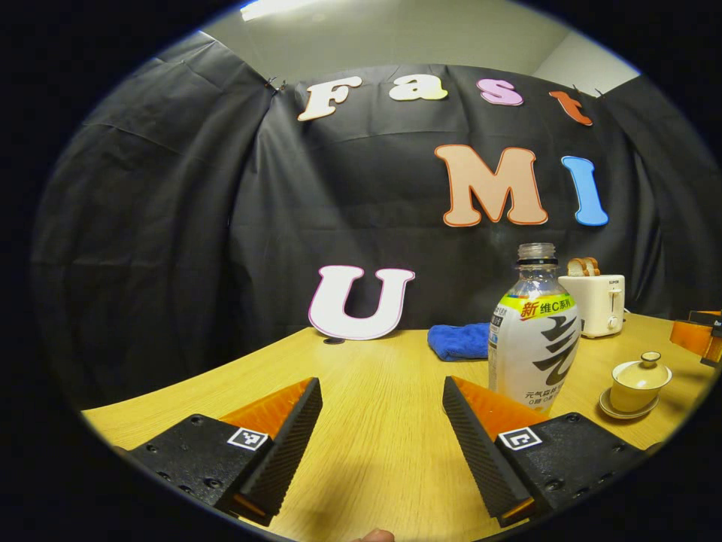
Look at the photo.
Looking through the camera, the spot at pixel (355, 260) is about 822 millimeters away.
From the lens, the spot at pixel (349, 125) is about 835 millimeters away.
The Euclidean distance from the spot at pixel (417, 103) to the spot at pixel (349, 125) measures 330 millimeters.
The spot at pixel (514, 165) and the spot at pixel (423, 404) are 861 millimeters apart.
